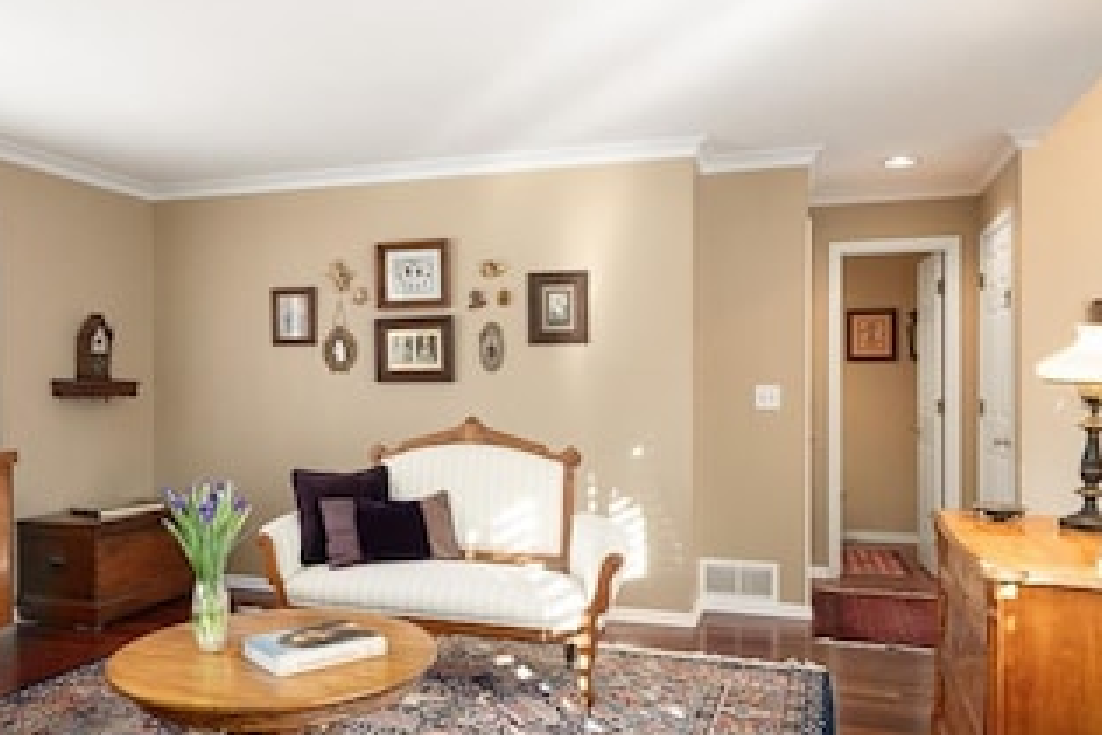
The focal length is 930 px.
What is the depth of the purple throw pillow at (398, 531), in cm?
410.5
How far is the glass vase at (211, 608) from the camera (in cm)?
279.5
